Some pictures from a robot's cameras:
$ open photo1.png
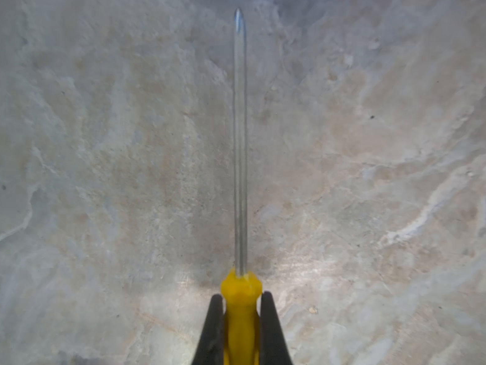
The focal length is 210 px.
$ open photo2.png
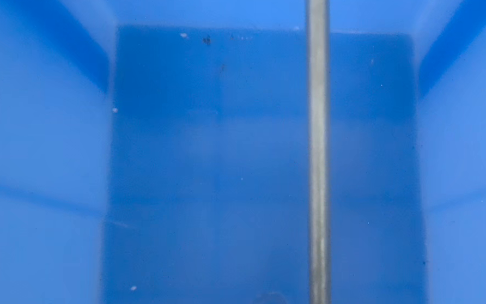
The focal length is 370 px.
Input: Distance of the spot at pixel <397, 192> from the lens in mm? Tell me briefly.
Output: Roughly 139mm.
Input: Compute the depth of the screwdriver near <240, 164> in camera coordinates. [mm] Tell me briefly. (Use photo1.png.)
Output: Depth: 119mm.
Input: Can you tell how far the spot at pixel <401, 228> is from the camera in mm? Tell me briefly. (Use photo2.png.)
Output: Approximately 136mm.
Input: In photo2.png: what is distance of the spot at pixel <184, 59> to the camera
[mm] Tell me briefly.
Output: Estimated at 166mm.
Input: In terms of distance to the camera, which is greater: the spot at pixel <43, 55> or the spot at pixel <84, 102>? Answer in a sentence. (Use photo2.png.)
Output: The spot at pixel <84, 102> is further away.
